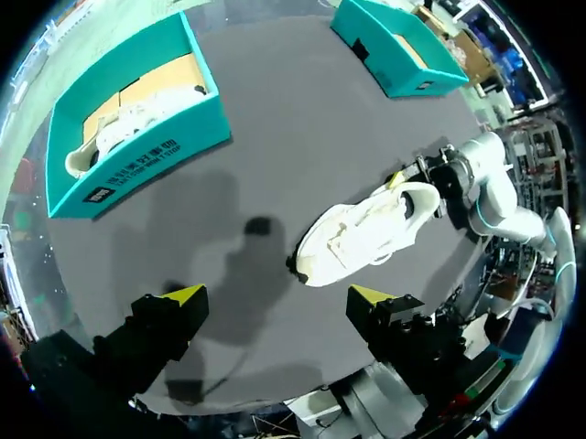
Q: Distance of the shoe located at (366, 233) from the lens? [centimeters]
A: 26.6
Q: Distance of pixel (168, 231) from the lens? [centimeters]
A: 30.5
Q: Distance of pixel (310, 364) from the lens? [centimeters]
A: 34.6
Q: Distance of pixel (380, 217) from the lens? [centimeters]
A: 26.5
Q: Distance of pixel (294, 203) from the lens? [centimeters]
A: 34.0
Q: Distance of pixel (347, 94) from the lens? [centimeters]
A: 35.5
